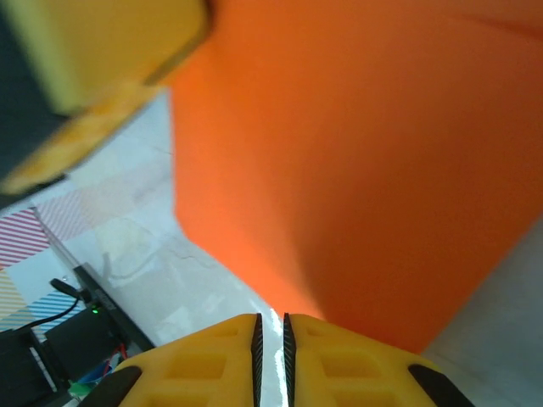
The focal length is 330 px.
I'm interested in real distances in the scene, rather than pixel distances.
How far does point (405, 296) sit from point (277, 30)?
63 millimetres

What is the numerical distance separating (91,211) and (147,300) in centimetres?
8.0

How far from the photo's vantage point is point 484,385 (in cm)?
6.9

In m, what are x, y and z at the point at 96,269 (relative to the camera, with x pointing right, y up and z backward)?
(-0.181, -0.068, -0.350)

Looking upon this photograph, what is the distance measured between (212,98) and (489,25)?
0.066 metres

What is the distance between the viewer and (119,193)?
187mm

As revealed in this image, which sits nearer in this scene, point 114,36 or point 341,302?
point 114,36

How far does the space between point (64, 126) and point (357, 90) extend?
0.177 feet

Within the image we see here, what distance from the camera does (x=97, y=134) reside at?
0.085 m

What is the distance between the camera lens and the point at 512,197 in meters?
0.051

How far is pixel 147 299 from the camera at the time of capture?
0.247 meters

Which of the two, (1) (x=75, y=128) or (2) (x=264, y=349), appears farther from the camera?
(2) (x=264, y=349)

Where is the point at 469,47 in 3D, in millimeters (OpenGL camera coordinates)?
(29, 22, -47)

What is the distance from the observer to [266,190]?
0.093 metres

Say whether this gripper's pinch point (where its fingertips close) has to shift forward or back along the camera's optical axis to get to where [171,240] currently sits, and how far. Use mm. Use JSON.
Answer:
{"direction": "forward", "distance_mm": 67}

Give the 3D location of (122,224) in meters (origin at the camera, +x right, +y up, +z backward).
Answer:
(-0.090, -0.012, -0.207)

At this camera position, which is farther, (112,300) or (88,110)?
(112,300)

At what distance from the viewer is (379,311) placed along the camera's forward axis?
0.268 ft

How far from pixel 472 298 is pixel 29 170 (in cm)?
9.0

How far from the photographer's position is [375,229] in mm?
72

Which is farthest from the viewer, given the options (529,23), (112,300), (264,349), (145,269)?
(112,300)

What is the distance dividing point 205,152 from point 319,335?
0.064 m

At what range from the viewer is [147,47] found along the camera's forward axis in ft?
0.212

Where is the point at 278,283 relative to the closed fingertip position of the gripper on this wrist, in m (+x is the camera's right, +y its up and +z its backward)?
(0.002, 0.009, -0.016)

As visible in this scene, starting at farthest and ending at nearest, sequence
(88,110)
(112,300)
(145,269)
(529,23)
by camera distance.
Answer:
(112,300) > (145,269) > (88,110) > (529,23)

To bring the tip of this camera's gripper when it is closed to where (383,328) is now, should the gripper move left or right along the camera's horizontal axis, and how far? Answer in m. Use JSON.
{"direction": "right", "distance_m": 0.028}

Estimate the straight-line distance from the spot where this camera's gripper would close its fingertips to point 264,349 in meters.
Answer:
0.053
